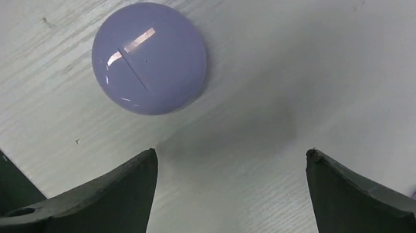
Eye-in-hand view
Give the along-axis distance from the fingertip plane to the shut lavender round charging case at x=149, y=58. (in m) 0.021
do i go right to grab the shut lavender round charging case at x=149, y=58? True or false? False.
